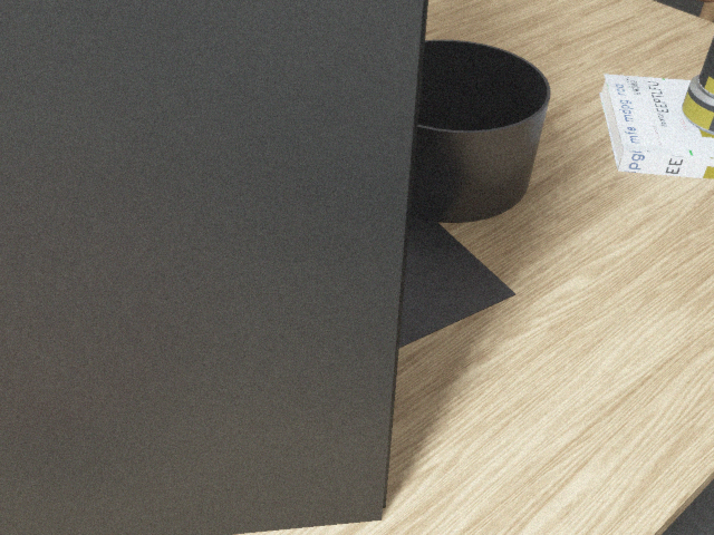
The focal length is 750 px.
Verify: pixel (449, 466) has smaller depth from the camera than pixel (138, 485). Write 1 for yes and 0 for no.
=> 0
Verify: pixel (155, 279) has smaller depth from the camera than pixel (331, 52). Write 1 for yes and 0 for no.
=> 0
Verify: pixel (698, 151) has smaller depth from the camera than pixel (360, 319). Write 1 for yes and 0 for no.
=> 0
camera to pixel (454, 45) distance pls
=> 28.9in
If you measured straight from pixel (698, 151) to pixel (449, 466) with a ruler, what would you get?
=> 17.1in
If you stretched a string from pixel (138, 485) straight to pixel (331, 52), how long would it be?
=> 10.4in
